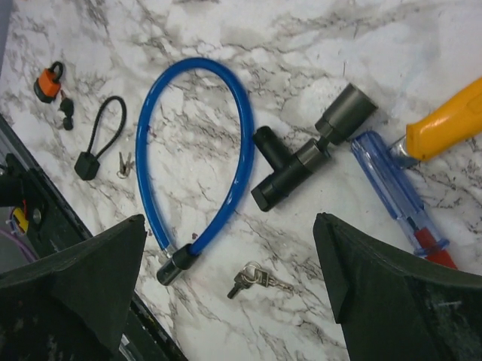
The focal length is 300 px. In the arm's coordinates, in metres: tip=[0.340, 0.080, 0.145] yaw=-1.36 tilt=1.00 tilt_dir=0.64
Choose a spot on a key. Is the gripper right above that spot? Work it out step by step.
Key: at (243, 282)
Where the gripper would land: (319, 204)
Offset right in the image ≈ -0.083 m
Offset up in the image ≈ -0.083 m
Image right, in the arm's axes = (cos(yaw), sin(yaw)) = (cos(-1.36), sin(-1.36)) = (0.209, -0.978)
Image up, in the arm's axes = (-sin(yaw), cos(yaw)) = (0.978, 0.209)
Move = offset right × image right + offset up × image up = -0.083 × (0.209, -0.978) + (-0.083) × (0.978, 0.209) = (-0.099, 0.064) m
New position = tip + move = (0.340, 0.080) + (-0.099, 0.064) = (0.241, 0.144) m
Distance to move = √((-0.099)² + 0.064²) = 0.118 m
Lined up (within 0.02 m)? 0.118 ≥ 0.02, so no
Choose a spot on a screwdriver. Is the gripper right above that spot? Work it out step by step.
Screwdriver: at (456, 122)
Where the gripper would land: (319, 204)
Offset right in the image ≈ 0.099 m
Offset up in the image ≈ 0.056 m
Image right, in the arm's axes = (cos(yaw), sin(yaw)) = (cos(-1.36), sin(-1.36)) = (0.209, -0.978)
Image up, in the arm's axes = (-sin(yaw), cos(yaw)) = (0.978, 0.209)
Move = offset right × image right + offset up × image up = 0.099 × (0.209, -0.978) + 0.056 × (0.978, 0.209) = (0.075, -0.085) m
New position = tip + move = (0.340, 0.080) + (0.075, -0.085) = (0.415, -0.005) m
Distance to move = √(0.075² + (-0.085)²) = 0.113 m
Lined up (within 0.02 m)? 0.113 ≥ 0.02, so no
